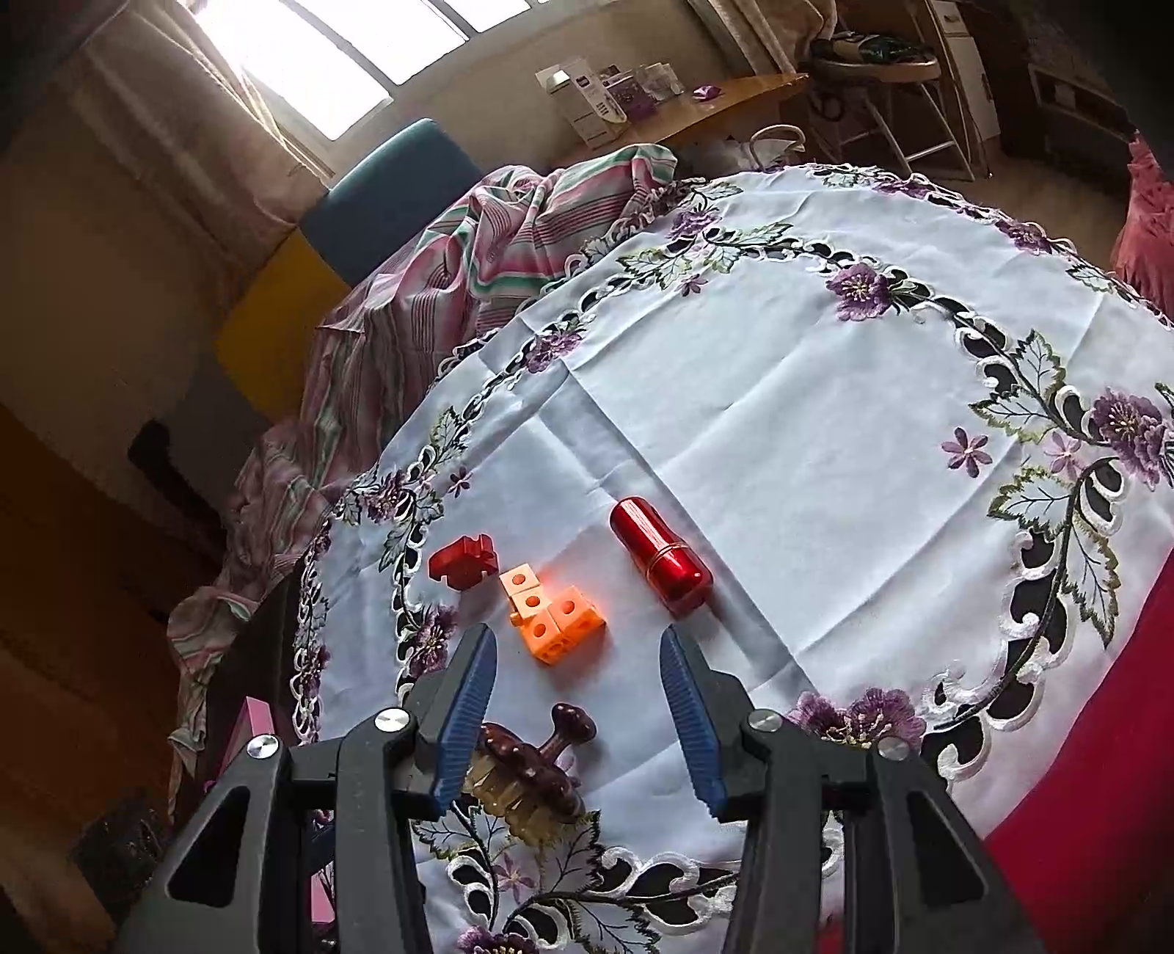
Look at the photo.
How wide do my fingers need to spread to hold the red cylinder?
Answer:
2.5 cm.
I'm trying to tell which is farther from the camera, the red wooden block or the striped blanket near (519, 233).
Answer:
The striped blanket.
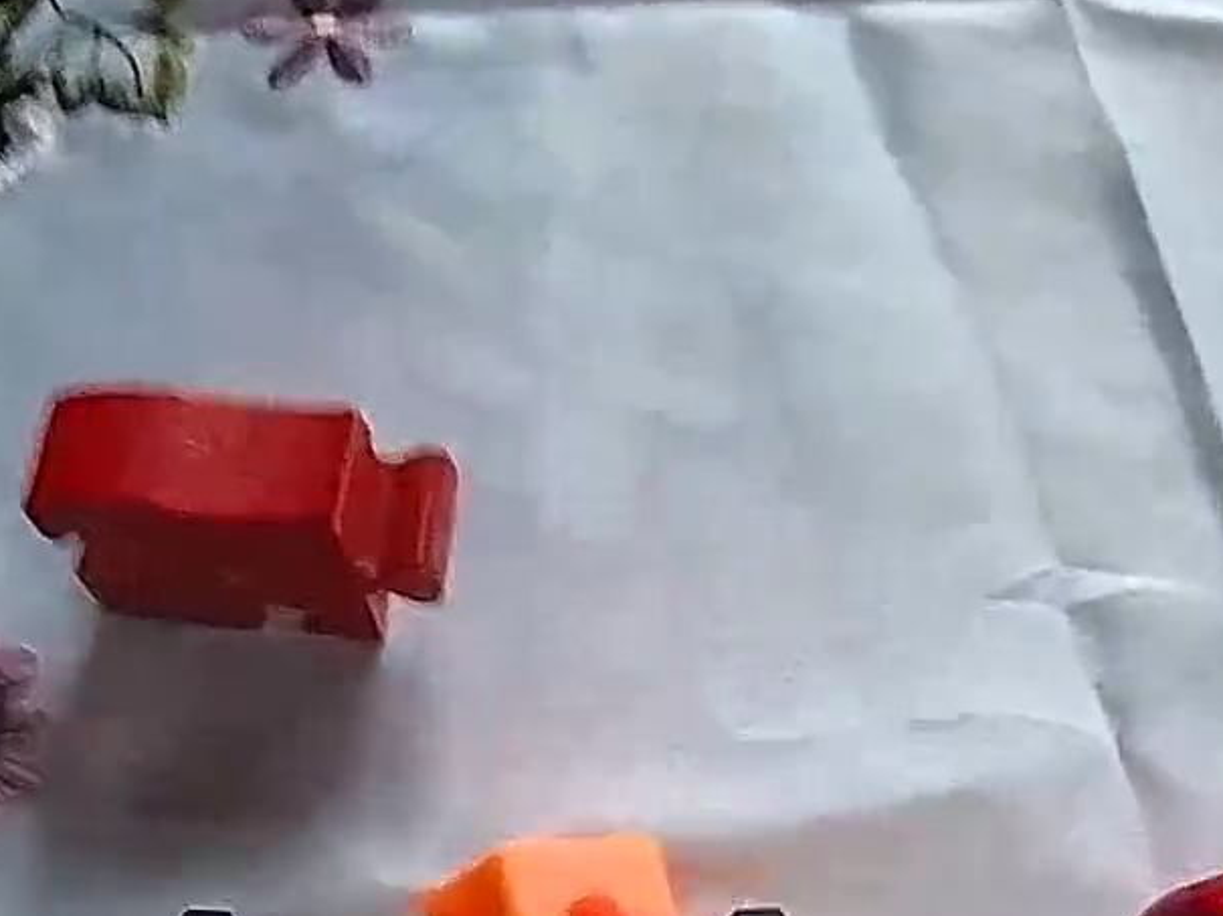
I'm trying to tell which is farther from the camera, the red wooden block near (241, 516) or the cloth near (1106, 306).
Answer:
The cloth.
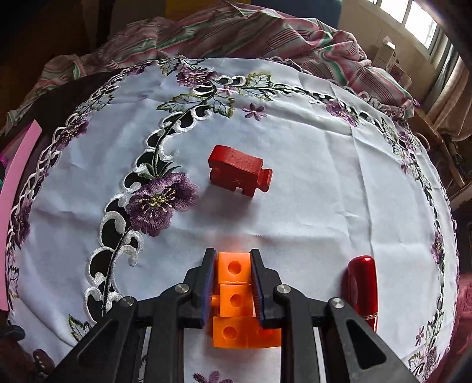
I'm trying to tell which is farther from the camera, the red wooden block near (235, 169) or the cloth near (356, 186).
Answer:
The cloth.
